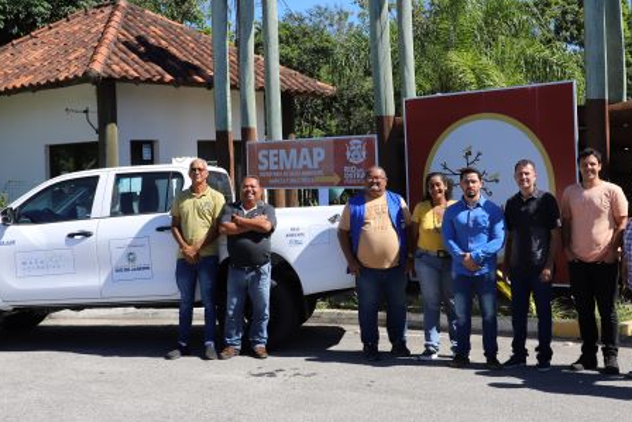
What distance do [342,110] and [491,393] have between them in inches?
808

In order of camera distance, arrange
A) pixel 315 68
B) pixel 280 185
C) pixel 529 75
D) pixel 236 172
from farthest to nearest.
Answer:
pixel 315 68 → pixel 529 75 → pixel 236 172 → pixel 280 185

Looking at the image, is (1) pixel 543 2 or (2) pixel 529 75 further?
(1) pixel 543 2

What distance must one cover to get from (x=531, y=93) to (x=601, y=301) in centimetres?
310

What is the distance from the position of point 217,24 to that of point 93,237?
5.06 metres

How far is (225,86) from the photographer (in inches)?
498

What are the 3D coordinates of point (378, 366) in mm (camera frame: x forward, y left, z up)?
(7714, -541, -1335)

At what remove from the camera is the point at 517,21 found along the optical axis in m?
19.8

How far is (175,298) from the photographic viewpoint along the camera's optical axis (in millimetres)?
8637

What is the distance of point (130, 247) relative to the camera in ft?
28.3

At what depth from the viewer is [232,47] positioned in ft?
71.8

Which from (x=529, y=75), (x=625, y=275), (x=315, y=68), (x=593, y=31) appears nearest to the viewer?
(x=625, y=275)

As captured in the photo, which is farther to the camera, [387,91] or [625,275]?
[387,91]

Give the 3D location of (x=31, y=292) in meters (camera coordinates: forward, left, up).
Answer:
(8.79, 2.80, -0.80)

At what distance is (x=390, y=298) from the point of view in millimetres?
7937

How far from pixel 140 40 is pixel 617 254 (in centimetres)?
1115

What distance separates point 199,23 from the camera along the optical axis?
99.5 ft

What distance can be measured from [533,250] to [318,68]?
71.7 ft

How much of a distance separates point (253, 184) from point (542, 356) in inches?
115

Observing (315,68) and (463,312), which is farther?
(315,68)

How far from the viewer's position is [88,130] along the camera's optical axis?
15.7 metres

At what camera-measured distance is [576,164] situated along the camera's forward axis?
9.23m

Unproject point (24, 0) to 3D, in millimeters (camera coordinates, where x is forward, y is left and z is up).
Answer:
(18878, 6250, 4508)
